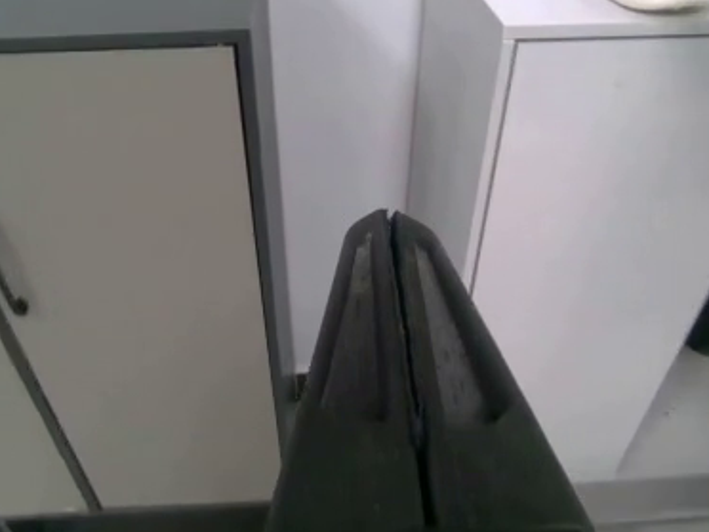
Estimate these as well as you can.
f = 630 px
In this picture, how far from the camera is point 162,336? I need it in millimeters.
That's 598 mm.
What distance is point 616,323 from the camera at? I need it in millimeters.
Roughly 646 mm from the viewpoint.
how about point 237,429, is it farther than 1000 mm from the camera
No.
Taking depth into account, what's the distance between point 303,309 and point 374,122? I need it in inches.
Just about 13.4 in.
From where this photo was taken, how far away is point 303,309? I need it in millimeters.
Roughly 994 mm from the viewpoint.
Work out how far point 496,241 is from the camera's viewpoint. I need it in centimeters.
Looks like 56.1 cm.
